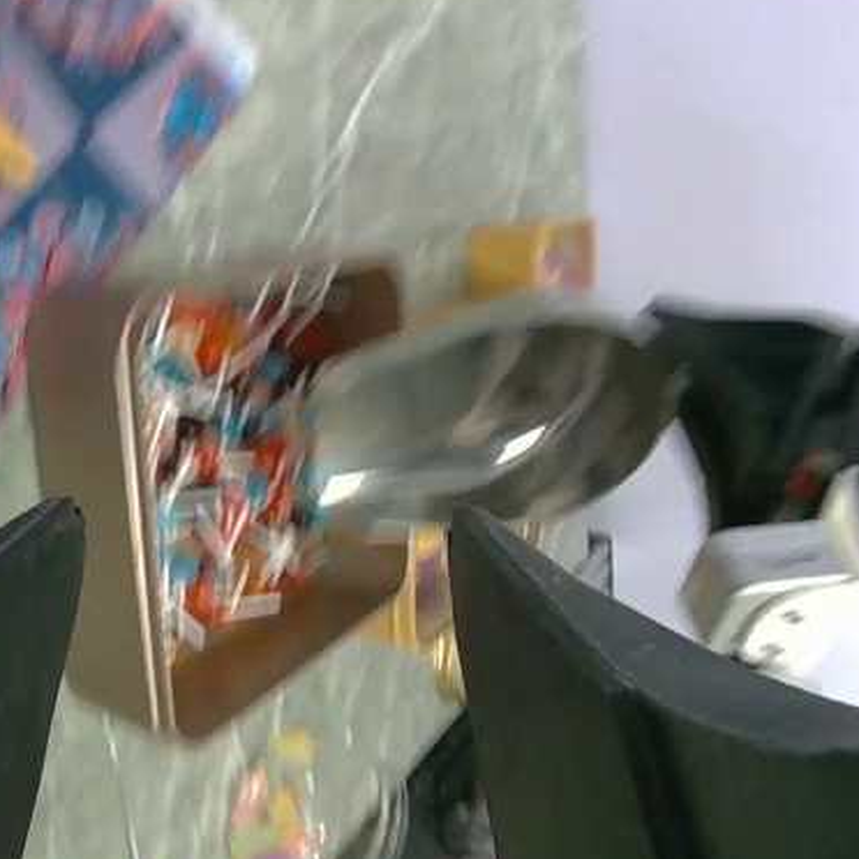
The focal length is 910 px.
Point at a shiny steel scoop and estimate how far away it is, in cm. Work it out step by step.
Pixel: (523, 405)
Edge pixels: (315, 433), (679, 386)
Apparent size = sqrt((679 - 315)**2 + (433 - 386)**2) = 367 px
Physical size ~ 15.5 cm
Depth = focal length * physical size / apparent size = 910 * 15.5 / 367 = 38.4 cm
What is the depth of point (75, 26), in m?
0.342
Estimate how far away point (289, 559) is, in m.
0.482
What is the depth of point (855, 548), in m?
0.290
